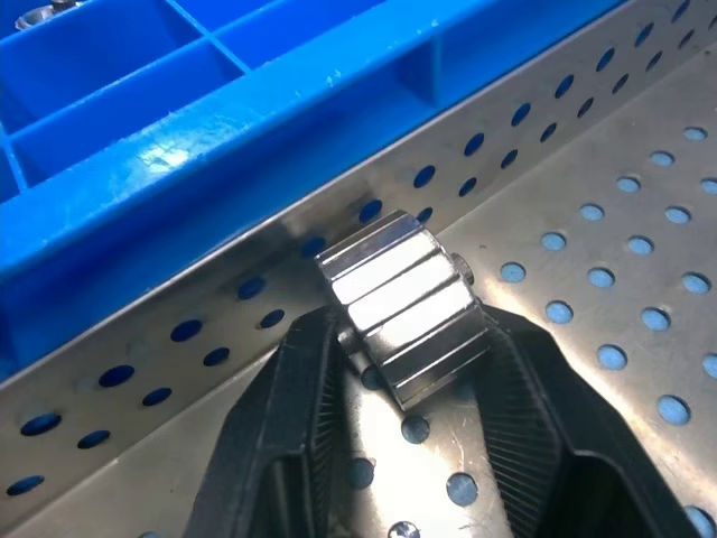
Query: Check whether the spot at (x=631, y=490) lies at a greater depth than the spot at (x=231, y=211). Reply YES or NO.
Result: NO
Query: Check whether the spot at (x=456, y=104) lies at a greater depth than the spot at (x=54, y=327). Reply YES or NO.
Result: YES
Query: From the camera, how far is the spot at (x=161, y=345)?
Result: approximately 0.086m
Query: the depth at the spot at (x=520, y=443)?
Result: approximately 0.071m
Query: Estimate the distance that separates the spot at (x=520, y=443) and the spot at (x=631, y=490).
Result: approximately 0.017m
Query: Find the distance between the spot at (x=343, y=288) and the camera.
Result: approximately 0.085m
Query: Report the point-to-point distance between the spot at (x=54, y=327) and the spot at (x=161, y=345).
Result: approximately 0.019m
